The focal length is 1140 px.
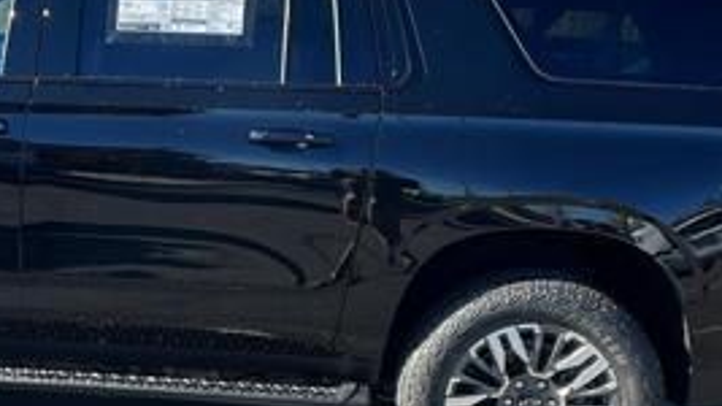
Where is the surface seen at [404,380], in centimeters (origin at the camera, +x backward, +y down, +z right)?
(-401, 62, 14)

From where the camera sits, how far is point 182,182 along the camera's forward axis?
3827 millimetres

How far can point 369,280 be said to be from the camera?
155 inches

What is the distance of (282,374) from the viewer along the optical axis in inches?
160

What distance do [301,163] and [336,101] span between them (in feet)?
0.81

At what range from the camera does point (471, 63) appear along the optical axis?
399 centimetres

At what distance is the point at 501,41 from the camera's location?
13.2 ft

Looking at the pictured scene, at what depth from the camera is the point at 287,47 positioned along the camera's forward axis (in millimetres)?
3955

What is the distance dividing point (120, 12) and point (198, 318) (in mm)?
1111

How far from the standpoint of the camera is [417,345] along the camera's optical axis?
13.2 ft

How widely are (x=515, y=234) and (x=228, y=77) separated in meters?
1.12

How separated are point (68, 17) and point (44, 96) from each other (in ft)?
1.00

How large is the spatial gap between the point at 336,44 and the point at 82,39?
0.89 m

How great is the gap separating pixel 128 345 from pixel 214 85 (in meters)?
0.97

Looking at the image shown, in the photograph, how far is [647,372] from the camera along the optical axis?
13.2 ft

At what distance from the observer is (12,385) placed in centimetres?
386

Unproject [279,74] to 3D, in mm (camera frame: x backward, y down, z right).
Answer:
(-3926, -441, -282)

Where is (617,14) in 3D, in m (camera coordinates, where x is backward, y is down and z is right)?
(-4.13, -0.65, 0.87)
